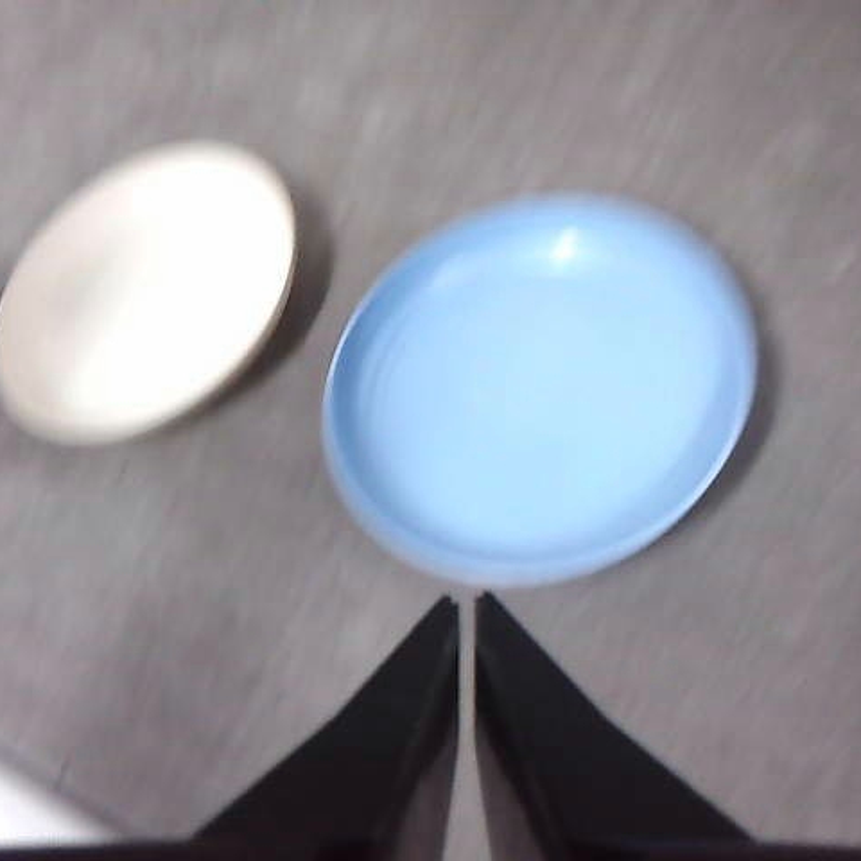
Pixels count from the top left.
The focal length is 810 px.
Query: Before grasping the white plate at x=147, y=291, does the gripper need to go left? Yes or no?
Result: Yes
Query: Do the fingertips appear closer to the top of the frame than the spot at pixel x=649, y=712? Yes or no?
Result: Yes
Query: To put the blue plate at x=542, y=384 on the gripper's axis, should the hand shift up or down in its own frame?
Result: Down
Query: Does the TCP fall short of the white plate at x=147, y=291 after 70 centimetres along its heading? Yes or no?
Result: No
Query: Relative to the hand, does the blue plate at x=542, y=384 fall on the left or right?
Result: Right
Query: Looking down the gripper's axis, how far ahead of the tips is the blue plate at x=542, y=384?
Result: 0.269 metres
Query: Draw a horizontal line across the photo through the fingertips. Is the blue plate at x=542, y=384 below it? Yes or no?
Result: No
